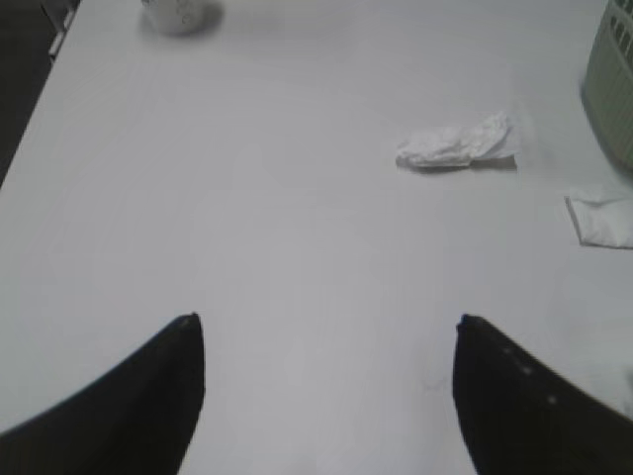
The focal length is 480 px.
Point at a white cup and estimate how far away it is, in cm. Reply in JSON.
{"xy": [172, 17], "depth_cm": 48.8}
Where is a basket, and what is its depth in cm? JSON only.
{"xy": [607, 91], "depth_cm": 41.0}
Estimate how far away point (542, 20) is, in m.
0.521
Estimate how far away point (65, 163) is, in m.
0.424
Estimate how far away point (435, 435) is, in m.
0.309
